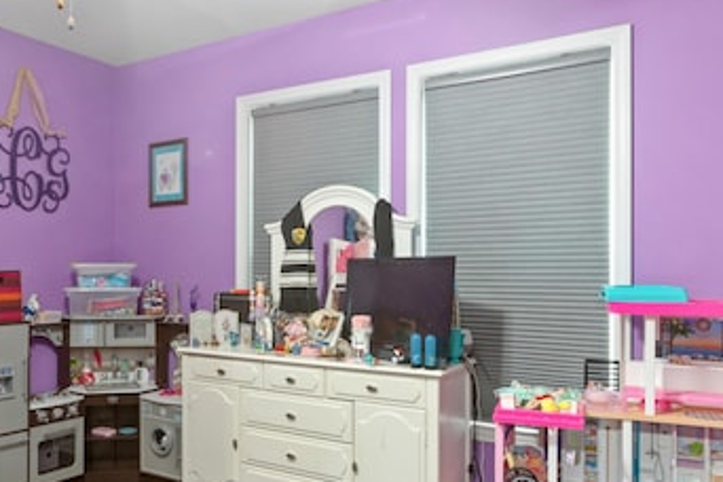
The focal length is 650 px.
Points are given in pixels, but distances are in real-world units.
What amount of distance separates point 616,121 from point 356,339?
1502mm

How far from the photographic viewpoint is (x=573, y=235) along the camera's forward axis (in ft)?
10.5

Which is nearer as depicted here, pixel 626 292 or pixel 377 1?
pixel 626 292

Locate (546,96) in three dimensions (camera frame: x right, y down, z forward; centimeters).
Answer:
(83, -67, 330)

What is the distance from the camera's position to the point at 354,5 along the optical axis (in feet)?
12.1

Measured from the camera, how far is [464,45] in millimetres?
3435

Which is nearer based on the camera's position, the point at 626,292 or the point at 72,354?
the point at 626,292

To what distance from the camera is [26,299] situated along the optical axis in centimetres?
378

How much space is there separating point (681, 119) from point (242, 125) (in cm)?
230

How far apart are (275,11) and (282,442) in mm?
2346

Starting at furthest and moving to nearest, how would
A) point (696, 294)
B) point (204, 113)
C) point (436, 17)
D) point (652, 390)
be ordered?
point (204, 113) → point (436, 17) → point (696, 294) → point (652, 390)

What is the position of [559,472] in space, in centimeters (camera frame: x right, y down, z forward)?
(76, 93, 270)

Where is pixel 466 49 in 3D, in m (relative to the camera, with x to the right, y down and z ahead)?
(0.49, -0.94, 3.43)

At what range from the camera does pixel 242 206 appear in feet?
13.1

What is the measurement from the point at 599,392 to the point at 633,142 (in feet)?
3.67

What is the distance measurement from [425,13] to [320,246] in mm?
1320

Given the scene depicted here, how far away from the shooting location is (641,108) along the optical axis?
3.10 m

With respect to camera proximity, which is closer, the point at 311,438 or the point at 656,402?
the point at 656,402

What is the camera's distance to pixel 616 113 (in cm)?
314

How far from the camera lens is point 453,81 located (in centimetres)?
348

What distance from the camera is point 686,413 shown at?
8.11 feet

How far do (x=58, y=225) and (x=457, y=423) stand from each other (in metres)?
2.78

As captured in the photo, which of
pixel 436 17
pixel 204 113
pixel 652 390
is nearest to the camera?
pixel 652 390
